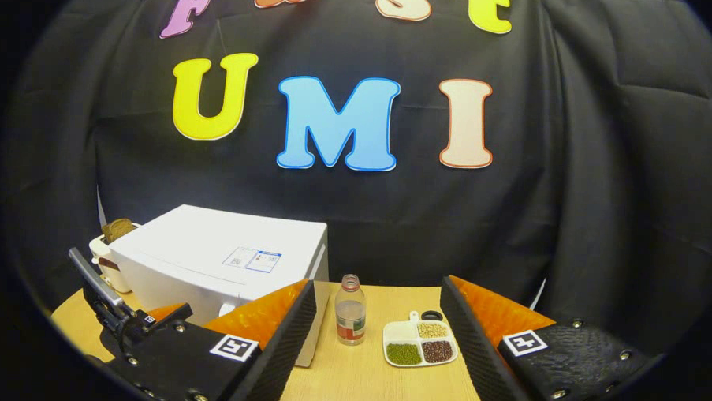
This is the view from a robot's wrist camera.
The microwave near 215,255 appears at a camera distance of 0.396 meters.
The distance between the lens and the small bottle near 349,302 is 0.433 meters.
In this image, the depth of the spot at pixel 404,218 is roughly 0.724 meters.
